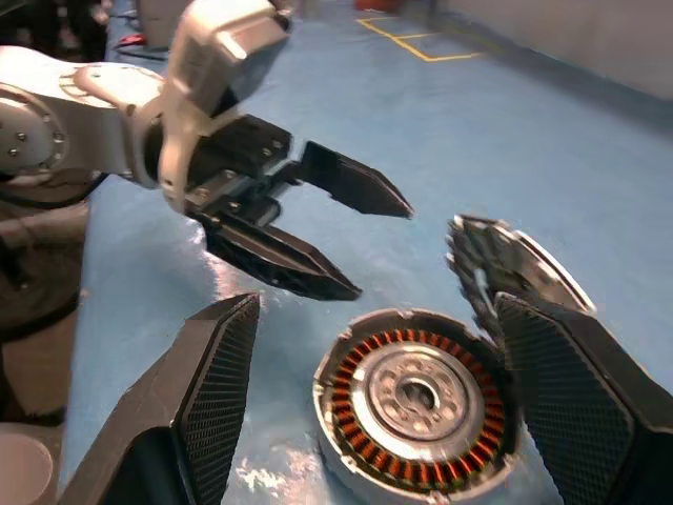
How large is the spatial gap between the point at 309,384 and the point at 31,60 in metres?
0.233

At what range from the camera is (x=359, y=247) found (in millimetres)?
313

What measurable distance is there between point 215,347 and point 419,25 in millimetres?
964

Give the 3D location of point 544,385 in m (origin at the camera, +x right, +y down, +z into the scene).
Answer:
(0.043, 0.026, 0.082)

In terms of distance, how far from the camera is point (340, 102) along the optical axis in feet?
1.751

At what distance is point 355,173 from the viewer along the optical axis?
0.773ft

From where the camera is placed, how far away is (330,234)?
326 mm

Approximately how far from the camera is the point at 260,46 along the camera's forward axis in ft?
0.543

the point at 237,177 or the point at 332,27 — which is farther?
the point at 332,27

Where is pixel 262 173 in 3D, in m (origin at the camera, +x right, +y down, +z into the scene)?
(-0.034, -0.041, 0.207)

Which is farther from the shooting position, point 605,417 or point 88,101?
point 88,101

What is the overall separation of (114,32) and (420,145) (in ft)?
2.230

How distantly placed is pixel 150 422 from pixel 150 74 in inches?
9.03

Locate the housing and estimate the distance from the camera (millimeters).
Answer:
(416, 400), 191 millimeters

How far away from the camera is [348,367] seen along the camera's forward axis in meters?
0.205

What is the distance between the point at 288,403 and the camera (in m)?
0.216

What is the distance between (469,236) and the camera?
168mm

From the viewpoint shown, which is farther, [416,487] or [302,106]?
[302,106]
